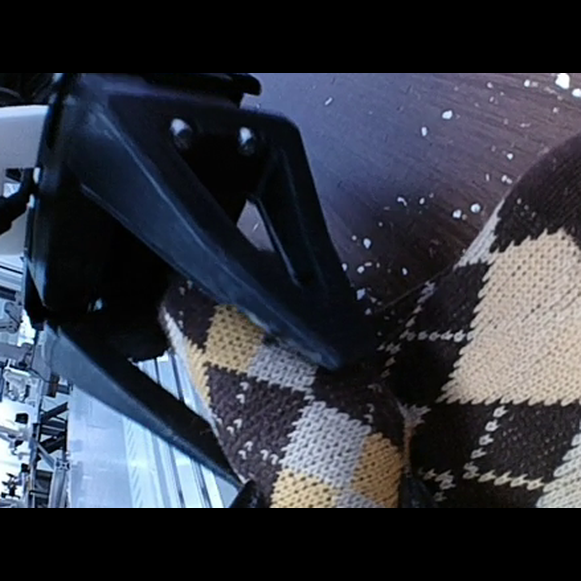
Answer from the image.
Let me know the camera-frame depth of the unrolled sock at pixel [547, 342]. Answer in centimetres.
7.6
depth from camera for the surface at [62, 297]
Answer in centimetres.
12.1
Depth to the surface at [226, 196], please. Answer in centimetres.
11.7
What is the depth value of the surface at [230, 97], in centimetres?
12.8
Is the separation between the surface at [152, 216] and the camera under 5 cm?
no
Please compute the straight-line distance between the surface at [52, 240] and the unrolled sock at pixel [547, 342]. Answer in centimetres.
11.8
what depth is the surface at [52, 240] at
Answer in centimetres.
10.7
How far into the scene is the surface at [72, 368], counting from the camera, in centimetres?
12.1
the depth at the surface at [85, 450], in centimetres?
54.3
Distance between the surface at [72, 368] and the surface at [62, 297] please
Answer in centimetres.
2.1
